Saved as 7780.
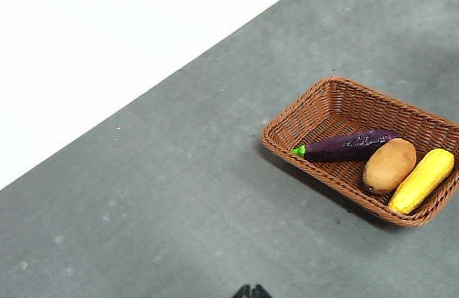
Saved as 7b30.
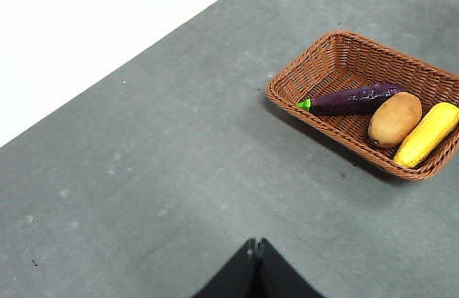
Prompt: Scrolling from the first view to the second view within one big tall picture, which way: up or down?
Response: Down

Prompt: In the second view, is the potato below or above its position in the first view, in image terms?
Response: Above

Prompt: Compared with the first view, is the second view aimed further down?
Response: Yes

